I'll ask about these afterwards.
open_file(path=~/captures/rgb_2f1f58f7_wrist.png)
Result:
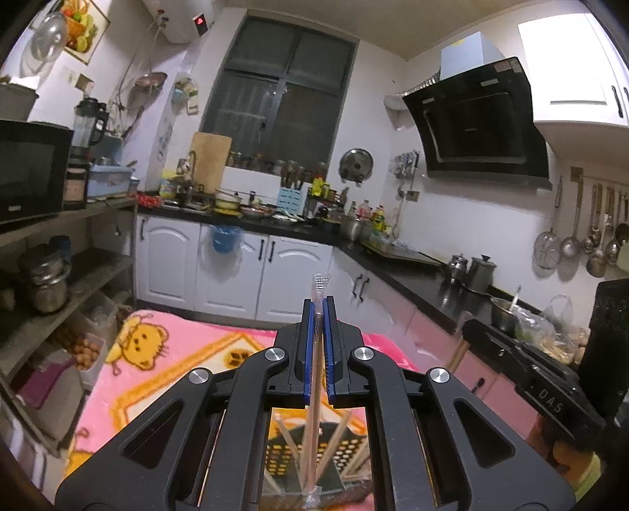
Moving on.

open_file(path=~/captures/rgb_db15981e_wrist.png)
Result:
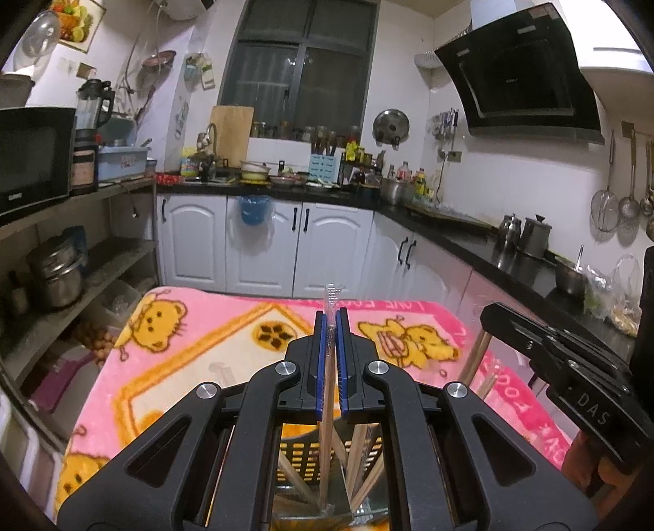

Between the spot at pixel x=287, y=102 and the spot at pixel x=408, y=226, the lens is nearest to the spot at pixel x=408, y=226.
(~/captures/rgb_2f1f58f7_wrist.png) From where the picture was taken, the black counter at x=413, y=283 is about 0.86 m away.
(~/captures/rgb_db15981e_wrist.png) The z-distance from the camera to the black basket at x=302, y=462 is 0.18 m.
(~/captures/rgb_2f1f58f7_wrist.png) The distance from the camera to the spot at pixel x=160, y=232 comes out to 1.21 m.
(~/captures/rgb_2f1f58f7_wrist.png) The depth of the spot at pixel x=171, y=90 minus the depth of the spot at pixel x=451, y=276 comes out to 0.18 m.
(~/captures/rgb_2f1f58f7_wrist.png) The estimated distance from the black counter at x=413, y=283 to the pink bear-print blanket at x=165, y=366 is 0.84 m.
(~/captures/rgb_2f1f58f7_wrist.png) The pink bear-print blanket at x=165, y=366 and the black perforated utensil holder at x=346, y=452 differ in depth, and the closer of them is the black perforated utensil holder.
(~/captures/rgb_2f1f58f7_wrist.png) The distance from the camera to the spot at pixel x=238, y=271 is 1.40 m.
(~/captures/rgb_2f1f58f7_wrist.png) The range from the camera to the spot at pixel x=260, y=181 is 1.81 m.
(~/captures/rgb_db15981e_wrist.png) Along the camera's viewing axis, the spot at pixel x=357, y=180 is 1.71 m out.
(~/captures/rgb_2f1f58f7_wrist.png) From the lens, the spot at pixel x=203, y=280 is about 1.36 m away.
